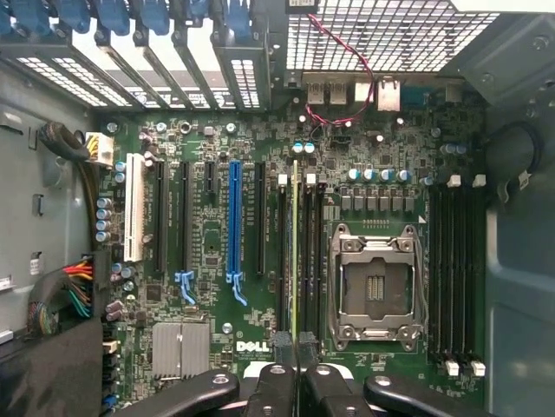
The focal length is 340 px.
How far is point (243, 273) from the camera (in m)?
0.281
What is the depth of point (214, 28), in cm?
17.5
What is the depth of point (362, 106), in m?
0.267
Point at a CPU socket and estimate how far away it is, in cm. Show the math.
Position in the image: (376, 301)
Edges: (376, 340), (377, 236)
Apparent size = sqrt((377 - 376)^2 + (340 - 236)^2) = 104 px
Real size ≈ 8.4 cm
Depth = focal length * real size / apparent size = 340 * 8.4 / 104 = 27.5 cm
